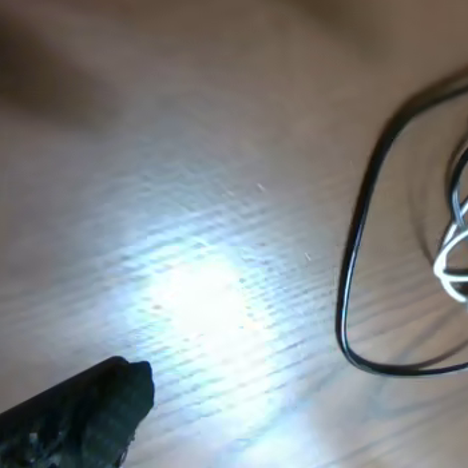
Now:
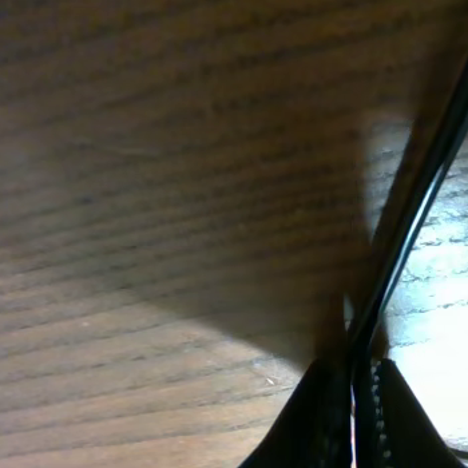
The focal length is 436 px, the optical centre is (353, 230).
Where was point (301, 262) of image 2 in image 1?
[318, 294]
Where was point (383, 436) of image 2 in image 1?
on the gripper
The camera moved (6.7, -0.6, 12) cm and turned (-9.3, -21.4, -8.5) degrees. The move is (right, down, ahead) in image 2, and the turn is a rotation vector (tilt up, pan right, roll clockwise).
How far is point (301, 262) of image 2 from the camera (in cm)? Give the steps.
Same point in image 1: (318, 294)
Lens distortion: small
Without the rotation = (318, 294) rotated by (9.3, 21.4, 8.5) degrees = (480, 230)
Parallax in x = 480 - 301 = 179 px
Pixels from centre = 480 - 353 = 127 px
Depth = (focal length × move right - pixels from centre × move ahead) / parallax = (436 × 6.7 - 127 × 12) / 179 = (2921.2 - 1524) / 179 = 1397.2 / 179 = 7.8 cm
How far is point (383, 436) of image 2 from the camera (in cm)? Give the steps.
Same point in image 1: it moves with the camera, so can't triangulate
Estimated depth ≈ 6.8 cm
